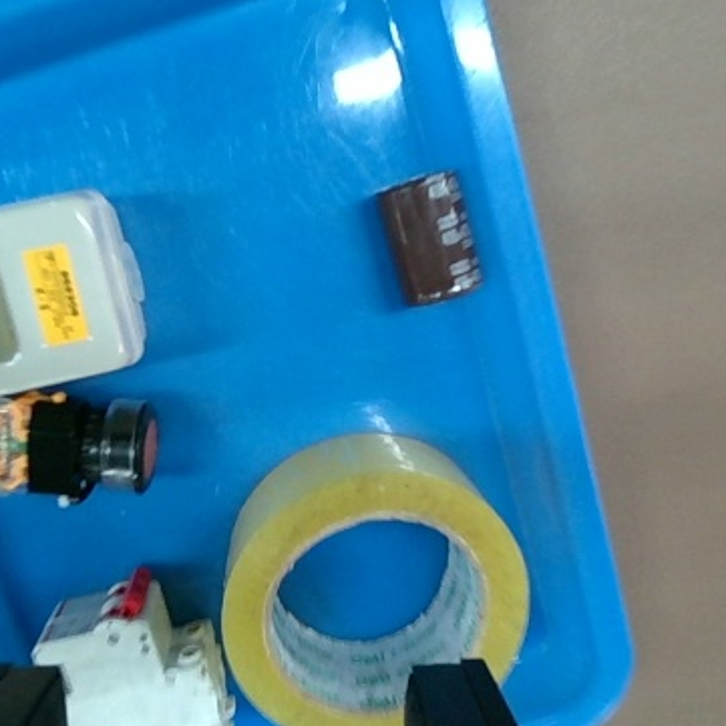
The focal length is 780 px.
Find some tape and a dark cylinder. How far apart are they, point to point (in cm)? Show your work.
Tape: pixel (280, 626), depth ≈ 30.9 cm
Dark cylinder: pixel (431, 242), depth ≈ 26.8 cm
Difference across the image ≈ 15.3 cm
Depth difference = 30.9 − 26.8 = 4.1 cm
Total distance = √(difference across the image² + depth difference²) = √(15.3² + 4.1²) = 15.8 cm
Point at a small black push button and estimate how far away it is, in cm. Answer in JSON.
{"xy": [71, 445], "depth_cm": 27.9}
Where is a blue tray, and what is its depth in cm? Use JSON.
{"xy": [521, 224], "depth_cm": 26.5}
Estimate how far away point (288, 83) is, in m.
0.278
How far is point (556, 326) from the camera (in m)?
0.274
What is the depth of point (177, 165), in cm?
28.4
